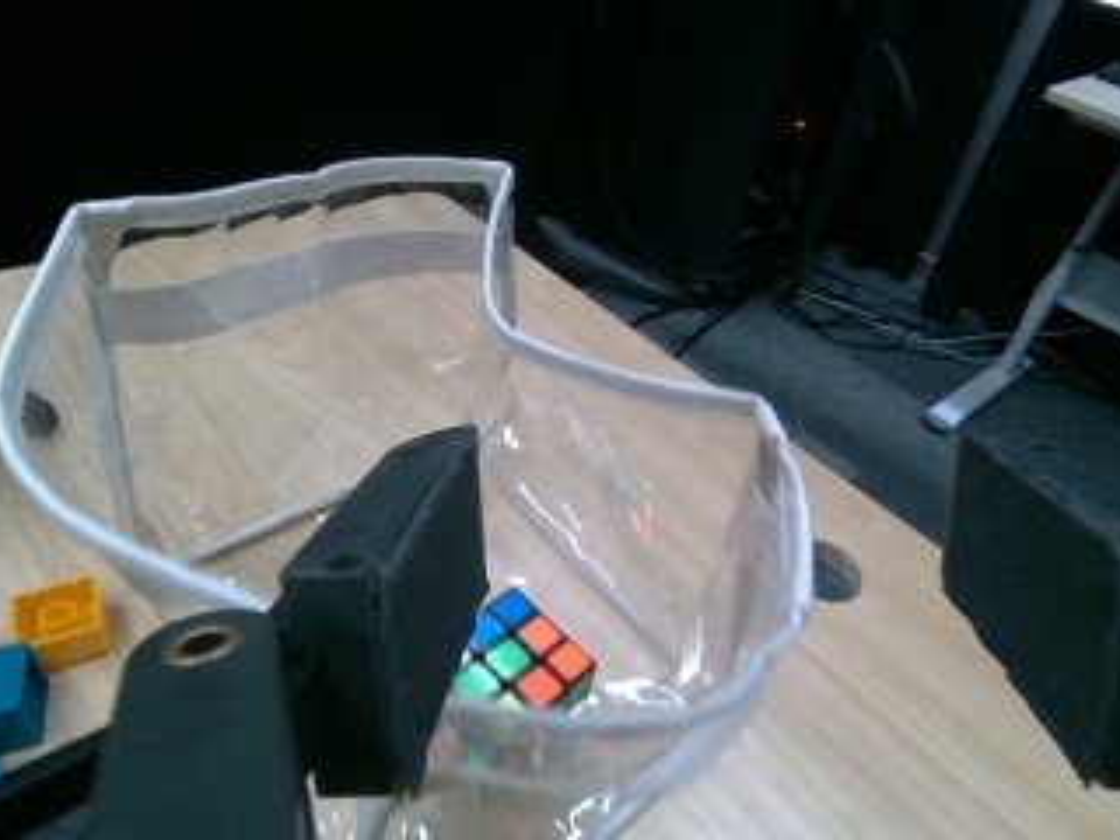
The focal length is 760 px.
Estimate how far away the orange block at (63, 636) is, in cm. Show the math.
Actual size ≈ 3.6 cm
Opposite edges: (50, 589), (71, 663)
Apparent size = √((71 − 50)² + (663 − 589)²) = 77 px
Depth = focal length × actual size / apparent size = 760 × 3.6 / 77 = 35.5 cm
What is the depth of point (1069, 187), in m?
1.794
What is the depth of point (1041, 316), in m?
1.771
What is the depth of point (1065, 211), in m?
1.818
